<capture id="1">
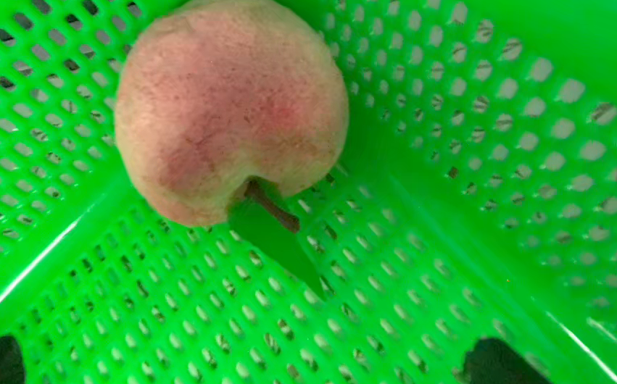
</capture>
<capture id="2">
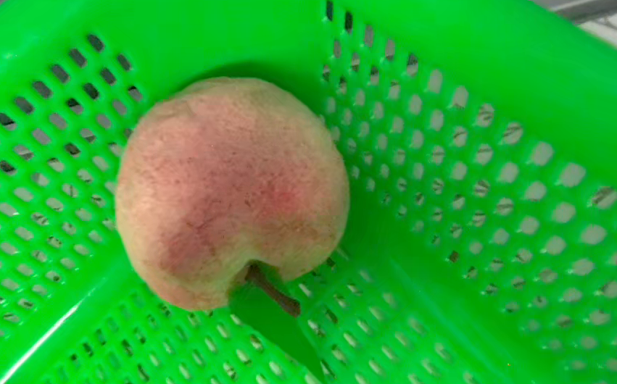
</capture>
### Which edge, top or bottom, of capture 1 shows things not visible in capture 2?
bottom

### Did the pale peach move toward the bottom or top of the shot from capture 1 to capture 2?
bottom

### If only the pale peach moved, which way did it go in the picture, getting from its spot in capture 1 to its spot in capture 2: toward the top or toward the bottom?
toward the bottom

